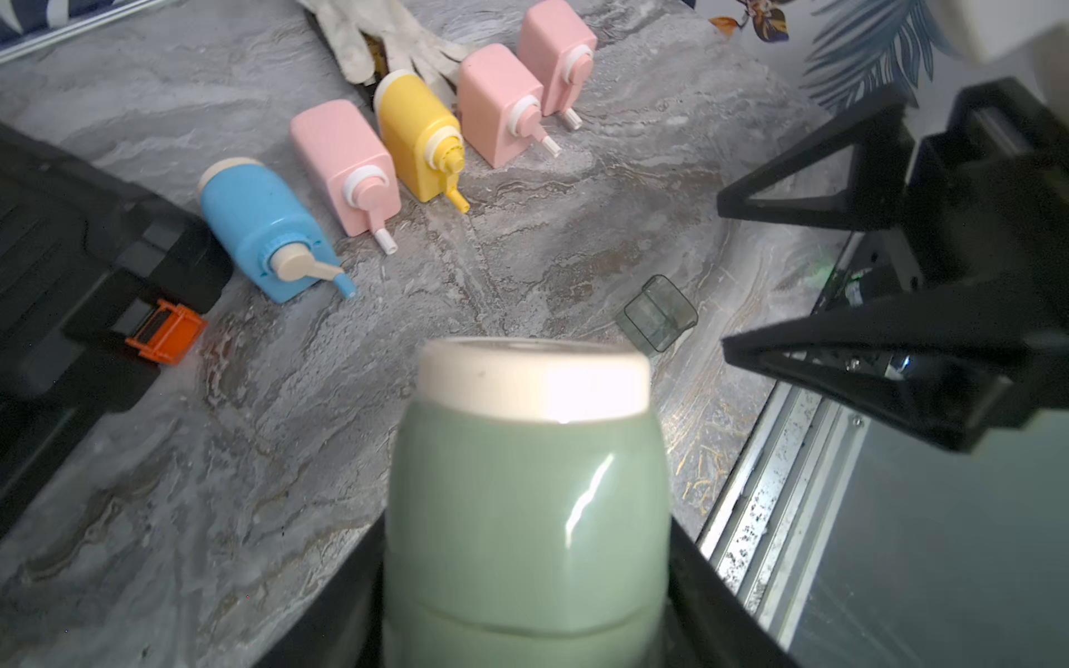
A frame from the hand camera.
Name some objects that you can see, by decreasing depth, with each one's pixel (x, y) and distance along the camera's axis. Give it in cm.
white glove: [407, 45], 36.8 cm
pink pump bottle: [555, 44], 35.2 cm
pink pump bottle: [500, 114], 32.2 cm
yellow pump bottle: [423, 140], 29.3 cm
pink pump bottle: [346, 159], 27.1 cm
blue pump bottle: [259, 220], 23.9 cm

